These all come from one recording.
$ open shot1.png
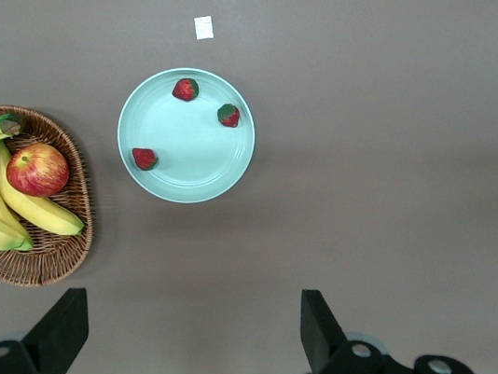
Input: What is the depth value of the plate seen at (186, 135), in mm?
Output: 543 millimetres.
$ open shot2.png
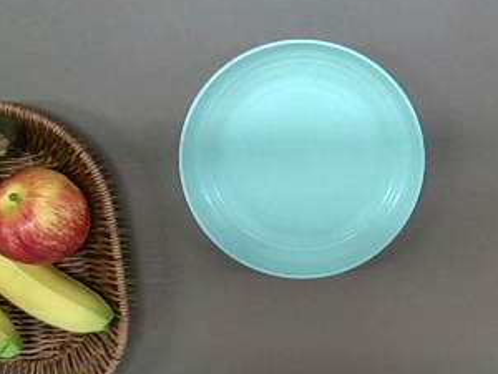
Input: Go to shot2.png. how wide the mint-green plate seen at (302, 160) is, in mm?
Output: 198 millimetres.
